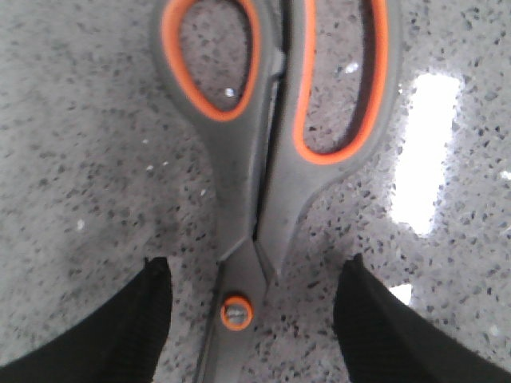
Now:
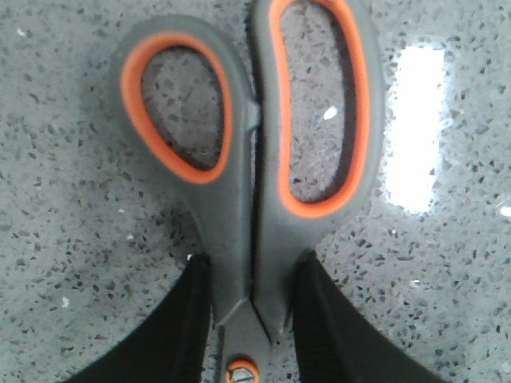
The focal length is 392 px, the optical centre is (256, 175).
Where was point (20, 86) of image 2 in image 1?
[70, 15]
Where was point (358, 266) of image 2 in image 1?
[361, 216]
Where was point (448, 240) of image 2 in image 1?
[449, 199]
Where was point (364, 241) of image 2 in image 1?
[369, 192]
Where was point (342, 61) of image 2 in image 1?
[368, 19]
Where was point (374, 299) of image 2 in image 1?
[372, 250]
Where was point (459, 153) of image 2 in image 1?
[467, 116]
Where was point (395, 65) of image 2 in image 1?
[417, 28]
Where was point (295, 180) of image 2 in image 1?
[311, 128]
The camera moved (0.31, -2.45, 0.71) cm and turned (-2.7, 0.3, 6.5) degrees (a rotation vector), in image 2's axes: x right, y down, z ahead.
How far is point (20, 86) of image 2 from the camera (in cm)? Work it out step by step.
Match in image 1: (70, 15)
Lens distortion: small
With the camera's turn undone = (70, 15) rotated by (2.7, -0.3, -6.5) degrees = (45, 16)
Disparity in y = 16 − 86 = -70 px
Pixels from centre = 16 − 175 = -159 px
Depth = (focal length × move down − pixels from centre × move ahead) / disparity = (392 × (-2.45) − (-159) × 0.71) / (-70) = (-960.4 − (-112.89)) / (-70) = -847.51 / (-70) = 12.1 cm
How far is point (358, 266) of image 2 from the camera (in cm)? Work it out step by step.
Match in image 1: (361, 216)
Lens distortion: small
With the camera's turn undone = (361, 216) rotated by (2.7, -0.3, -6.5) degrees = (361, 185)
Disparity in y = 185 − 266 = -81 px
Pixels from centre = 185 − 175 = 10 px
Depth = (focal length × move down − pixels from centre × move ahead) / disparity = (392 × (-2.45) − 10 × 0.71) / (-81) = (-960.4 − 7.1) / (-81) = -967.5 / (-81) = 11.9 cm
